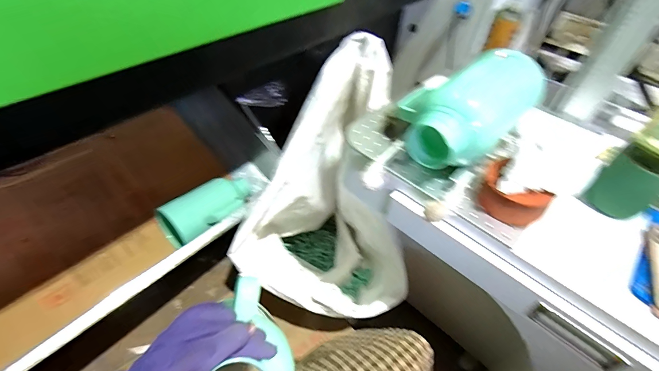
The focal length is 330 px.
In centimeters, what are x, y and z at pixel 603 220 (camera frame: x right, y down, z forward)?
(41.0, 5.3, 50.0)

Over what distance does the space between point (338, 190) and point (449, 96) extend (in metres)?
0.506

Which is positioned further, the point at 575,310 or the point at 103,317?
the point at 103,317

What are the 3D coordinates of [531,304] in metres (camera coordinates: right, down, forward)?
(0.275, 0.162, 0.453)

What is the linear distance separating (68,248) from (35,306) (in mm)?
145

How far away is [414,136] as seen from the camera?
0.486 m

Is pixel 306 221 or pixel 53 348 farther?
pixel 306 221

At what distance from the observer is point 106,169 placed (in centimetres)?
89.7

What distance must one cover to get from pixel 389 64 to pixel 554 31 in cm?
176.4

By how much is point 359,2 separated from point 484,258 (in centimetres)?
74.3

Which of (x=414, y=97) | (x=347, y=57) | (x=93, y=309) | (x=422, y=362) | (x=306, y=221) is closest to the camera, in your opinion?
(x=422, y=362)

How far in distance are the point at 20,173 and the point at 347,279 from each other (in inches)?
33.90

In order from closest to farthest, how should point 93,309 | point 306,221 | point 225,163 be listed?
point 93,309, point 306,221, point 225,163

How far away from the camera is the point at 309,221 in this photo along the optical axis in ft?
3.458

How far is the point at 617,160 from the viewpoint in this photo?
491 mm

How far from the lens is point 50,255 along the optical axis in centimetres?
80.5

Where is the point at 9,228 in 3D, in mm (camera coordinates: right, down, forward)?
(-740, 99, 772)

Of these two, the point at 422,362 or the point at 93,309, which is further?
the point at 93,309

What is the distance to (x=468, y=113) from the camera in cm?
50.3

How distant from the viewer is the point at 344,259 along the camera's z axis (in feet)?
3.237

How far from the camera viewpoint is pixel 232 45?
58.0 cm

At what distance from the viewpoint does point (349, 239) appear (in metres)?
1.050

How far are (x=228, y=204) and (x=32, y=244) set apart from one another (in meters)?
0.460
